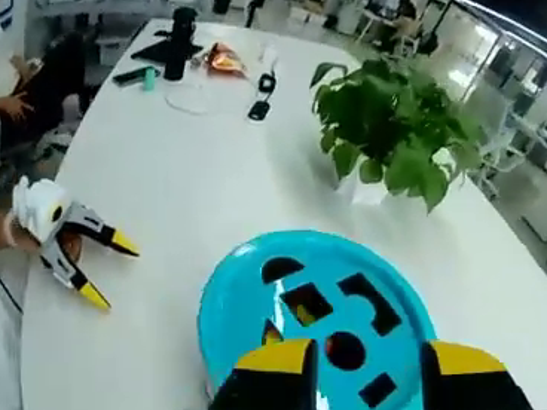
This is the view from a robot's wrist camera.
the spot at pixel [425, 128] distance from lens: 49.9 cm
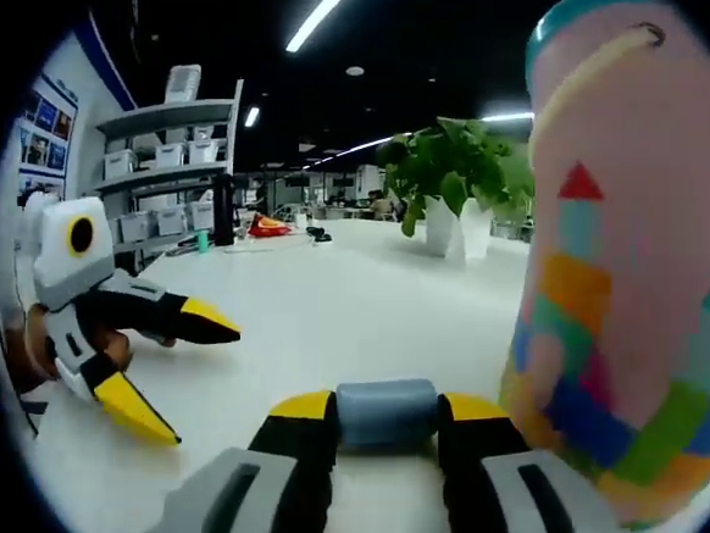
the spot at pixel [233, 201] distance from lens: 73.8 cm
